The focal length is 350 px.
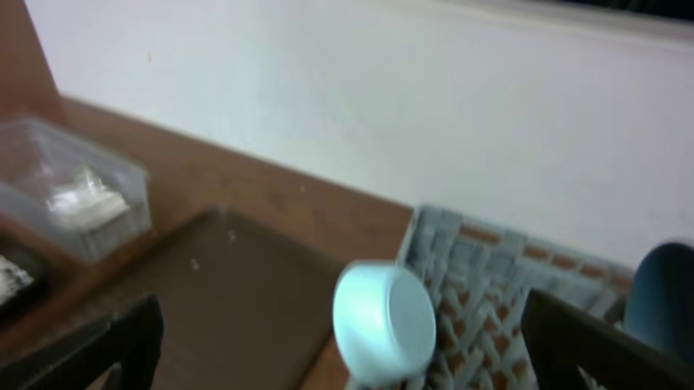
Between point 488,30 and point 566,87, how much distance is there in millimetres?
138

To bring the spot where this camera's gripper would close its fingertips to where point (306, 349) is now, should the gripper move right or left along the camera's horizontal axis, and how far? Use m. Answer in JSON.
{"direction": "left", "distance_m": 0.047}

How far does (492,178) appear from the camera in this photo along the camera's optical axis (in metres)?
0.61

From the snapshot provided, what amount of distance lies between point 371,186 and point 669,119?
1.525ft

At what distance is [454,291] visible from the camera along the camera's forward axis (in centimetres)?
52.0

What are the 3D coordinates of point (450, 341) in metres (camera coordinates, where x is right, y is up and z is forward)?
(0.140, -0.195, 0.459)

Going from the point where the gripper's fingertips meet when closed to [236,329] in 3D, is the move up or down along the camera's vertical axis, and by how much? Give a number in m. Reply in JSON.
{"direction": "down", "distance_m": 0.140}

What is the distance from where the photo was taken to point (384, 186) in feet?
2.30

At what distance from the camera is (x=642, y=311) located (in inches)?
14.75

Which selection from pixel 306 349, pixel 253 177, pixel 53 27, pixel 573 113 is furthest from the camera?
pixel 53 27

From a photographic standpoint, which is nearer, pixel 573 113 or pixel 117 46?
pixel 573 113

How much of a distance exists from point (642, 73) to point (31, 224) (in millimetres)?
885

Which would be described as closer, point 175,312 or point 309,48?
point 175,312

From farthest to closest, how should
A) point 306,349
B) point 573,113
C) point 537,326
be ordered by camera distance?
point 573,113
point 306,349
point 537,326

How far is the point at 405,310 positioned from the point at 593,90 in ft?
1.39

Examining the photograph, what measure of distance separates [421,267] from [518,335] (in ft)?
1.55

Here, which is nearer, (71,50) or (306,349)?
(306,349)

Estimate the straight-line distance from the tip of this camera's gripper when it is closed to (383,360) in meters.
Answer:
0.24

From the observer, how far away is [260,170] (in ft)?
2.44

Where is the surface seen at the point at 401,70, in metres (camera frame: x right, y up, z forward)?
(0.094, 0.199, 0.572)

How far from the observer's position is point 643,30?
44.9cm

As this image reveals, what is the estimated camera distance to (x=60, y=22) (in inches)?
31.38

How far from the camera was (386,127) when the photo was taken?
63.4 centimetres

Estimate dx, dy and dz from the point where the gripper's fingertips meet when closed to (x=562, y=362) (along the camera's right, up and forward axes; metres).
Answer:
(0.052, -0.006, -0.012)

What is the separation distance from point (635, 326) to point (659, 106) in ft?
1.00

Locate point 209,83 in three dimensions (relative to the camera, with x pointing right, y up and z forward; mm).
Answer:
(-279, 227, 729)

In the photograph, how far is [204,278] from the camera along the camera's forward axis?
19.92 inches
